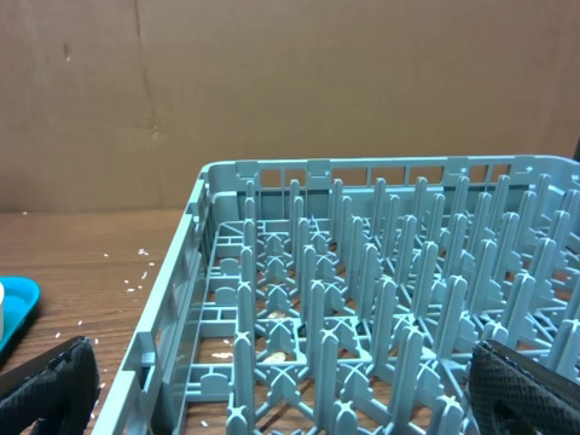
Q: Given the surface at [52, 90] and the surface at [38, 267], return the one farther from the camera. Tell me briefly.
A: That's the surface at [52, 90].
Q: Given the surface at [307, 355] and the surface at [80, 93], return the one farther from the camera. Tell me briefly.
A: That's the surface at [80, 93].
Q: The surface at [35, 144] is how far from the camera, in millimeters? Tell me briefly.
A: About 567 millimetres.
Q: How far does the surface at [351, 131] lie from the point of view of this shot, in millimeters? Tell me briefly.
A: 595 millimetres or so.
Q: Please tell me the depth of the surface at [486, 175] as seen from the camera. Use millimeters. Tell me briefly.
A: That's 532 millimetres.
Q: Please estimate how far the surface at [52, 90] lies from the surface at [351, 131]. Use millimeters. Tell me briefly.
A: Roughly 431 millimetres in a straight line.
